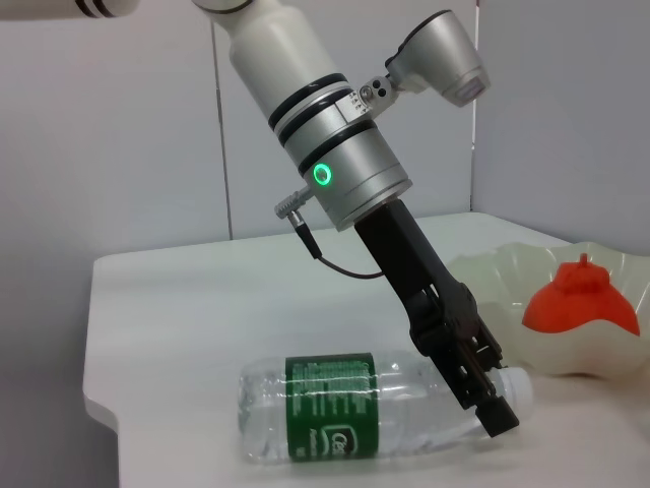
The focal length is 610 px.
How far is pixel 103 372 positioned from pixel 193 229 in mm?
409

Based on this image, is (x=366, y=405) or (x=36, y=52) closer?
(x=366, y=405)

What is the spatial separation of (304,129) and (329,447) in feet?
0.614

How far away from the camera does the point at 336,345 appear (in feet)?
1.762

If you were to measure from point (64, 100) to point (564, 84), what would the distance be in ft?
2.112

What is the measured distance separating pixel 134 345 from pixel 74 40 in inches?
17.21

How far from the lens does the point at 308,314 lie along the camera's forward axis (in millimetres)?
609

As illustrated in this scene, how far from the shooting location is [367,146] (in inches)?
14.19

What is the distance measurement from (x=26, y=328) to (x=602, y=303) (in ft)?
2.369

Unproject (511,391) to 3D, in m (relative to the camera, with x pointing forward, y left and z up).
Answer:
(0.371, -0.108, -0.088)

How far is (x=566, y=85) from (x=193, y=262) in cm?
53.5

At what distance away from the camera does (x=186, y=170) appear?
2.841ft

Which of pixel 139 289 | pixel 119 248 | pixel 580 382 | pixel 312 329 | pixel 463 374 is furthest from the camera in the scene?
pixel 119 248

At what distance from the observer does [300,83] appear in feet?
1.182

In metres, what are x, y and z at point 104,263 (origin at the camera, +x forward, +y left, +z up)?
(0.806, 0.297, -0.024)

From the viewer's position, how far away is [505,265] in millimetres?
592

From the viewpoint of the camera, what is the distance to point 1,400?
845 millimetres

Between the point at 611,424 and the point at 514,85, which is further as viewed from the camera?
the point at 514,85

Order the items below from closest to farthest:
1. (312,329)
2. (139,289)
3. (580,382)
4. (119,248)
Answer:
1. (580,382)
2. (312,329)
3. (139,289)
4. (119,248)

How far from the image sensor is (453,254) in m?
0.798

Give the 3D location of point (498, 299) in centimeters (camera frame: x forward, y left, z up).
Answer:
(57.2, -15.4, -5.0)

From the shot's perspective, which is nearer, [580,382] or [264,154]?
[580,382]

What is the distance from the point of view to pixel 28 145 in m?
0.788
